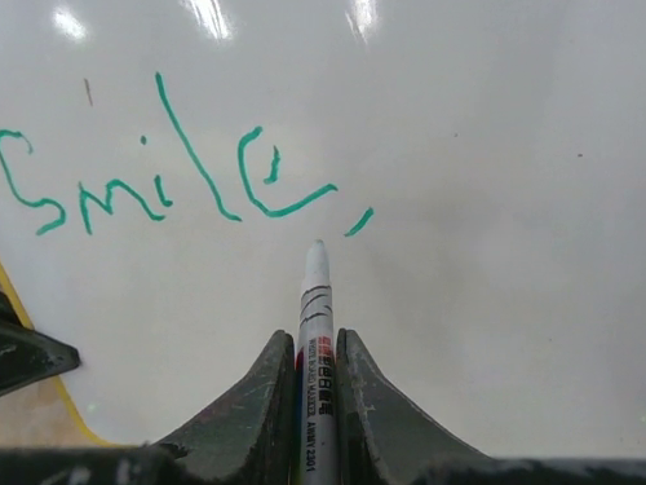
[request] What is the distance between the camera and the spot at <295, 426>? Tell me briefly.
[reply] 106 mm.
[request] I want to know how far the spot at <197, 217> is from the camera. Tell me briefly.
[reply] Depth: 259 mm.
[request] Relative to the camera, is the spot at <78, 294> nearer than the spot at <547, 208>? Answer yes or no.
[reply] no
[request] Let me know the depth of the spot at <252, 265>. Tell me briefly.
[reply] 264 mm.
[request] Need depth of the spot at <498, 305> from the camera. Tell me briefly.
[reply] Roughly 238 mm.
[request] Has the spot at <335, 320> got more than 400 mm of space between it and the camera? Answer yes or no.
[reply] no
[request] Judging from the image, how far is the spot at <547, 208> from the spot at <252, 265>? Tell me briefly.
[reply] Roughly 132 mm.
